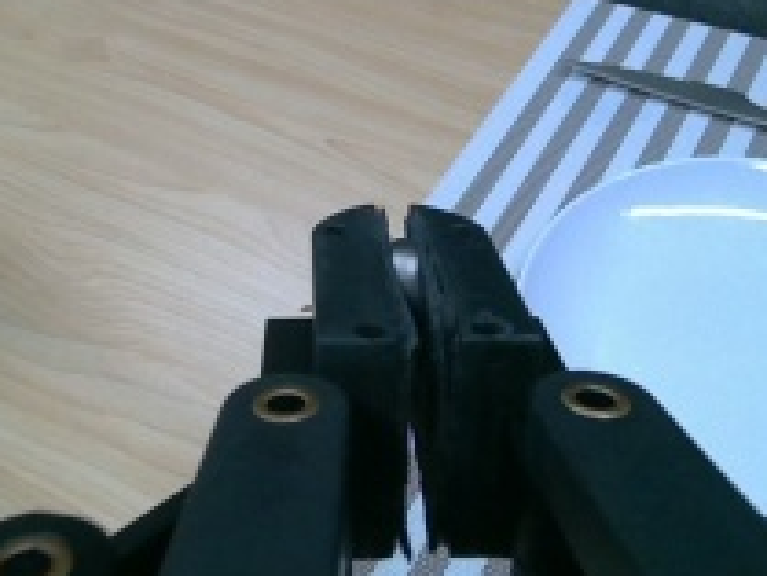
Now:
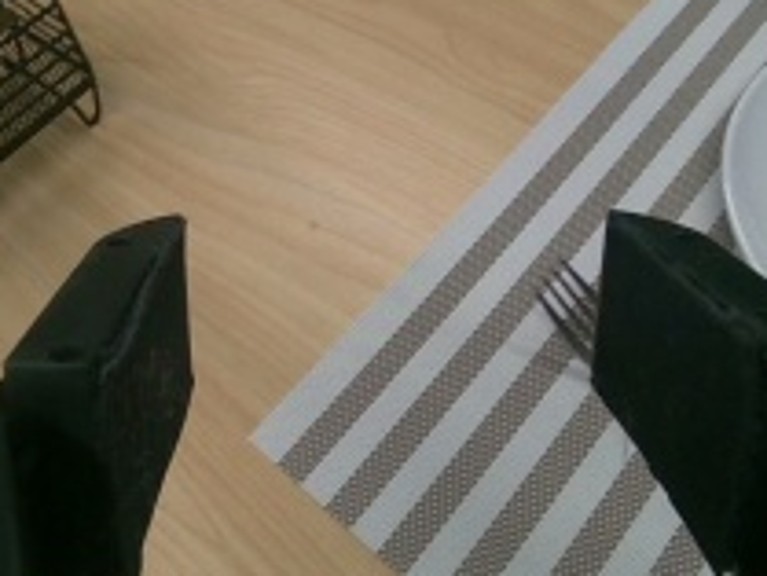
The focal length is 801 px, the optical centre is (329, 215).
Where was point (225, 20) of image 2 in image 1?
[64, 223]
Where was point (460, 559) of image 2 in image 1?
out of view
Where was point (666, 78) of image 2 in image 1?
hidden
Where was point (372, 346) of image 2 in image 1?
hidden
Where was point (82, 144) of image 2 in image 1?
out of view
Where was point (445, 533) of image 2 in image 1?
out of view
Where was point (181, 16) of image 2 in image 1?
[22, 223]
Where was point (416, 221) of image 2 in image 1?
hidden
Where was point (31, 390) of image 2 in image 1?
on the gripper
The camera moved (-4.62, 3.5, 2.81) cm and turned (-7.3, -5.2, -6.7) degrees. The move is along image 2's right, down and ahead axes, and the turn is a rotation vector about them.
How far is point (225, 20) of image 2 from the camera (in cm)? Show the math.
Same point in image 1: (64, 223)
Lens distortion: small
With the camera's turn undone = (64, 223) rotated by (7.3, 5.2, 6.7) degrees = (147, 95)
Parallax in x = 147 - 225 = -78 px
Pixels from centre = 147 - 329 = -182 px
Depth = (focal length * move right - pixels from centre * move ahead) / parallax = (801 * (-4.62) - (-182) * 2.81) / (-78) = (-3700.62 - (-511.42)) / (-78) = -3189.2 / (-78) = 40.9 cm
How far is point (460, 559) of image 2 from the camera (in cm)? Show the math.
Same point in image 1: out of view, so can't triangulate
Estimated depth ~ 25.3 cm
